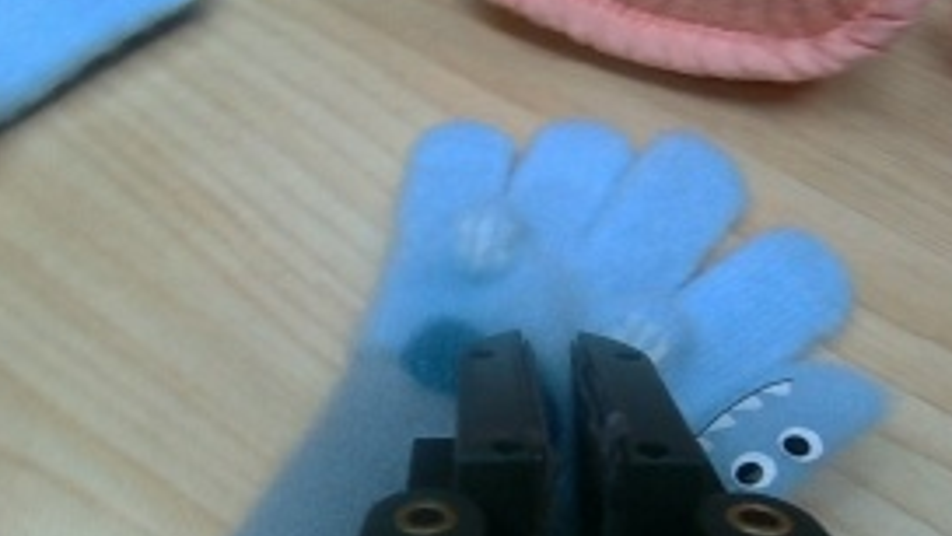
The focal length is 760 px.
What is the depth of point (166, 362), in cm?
12.3
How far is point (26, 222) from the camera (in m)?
0.137
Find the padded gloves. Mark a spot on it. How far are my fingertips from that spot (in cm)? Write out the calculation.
Where the fingertips would meet: at (531, 411), depth ≈ 11.2 cm
Padded gloves: at (782, 1), depth ≈ 13.8 cm
Forward = object depth - fingertip depth = 13.8 - 11.2 = 2.6 cm
Right of the fingertips ≈ 4.8 cm
Down from the fingertips ≈ -7.3 cm
Distance = √(forward² + right² + down²) = √(2.6² + 4.8² + (-7.3)²) = 9.1 cm
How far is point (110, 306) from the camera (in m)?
0.128
